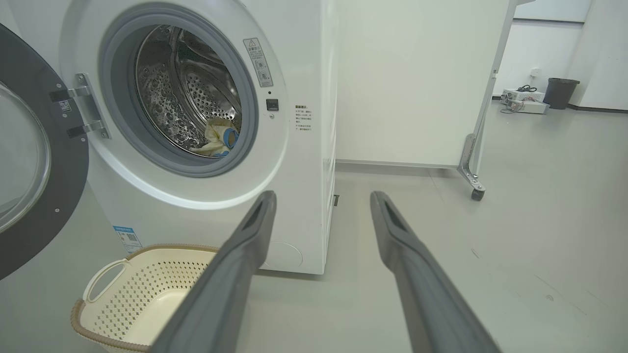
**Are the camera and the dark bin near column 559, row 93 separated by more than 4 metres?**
No.

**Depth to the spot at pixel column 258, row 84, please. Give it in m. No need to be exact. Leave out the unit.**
0.42

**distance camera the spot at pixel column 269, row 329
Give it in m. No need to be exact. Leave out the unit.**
0.54

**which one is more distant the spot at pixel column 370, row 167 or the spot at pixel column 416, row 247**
spot at pixel column 370, row 167

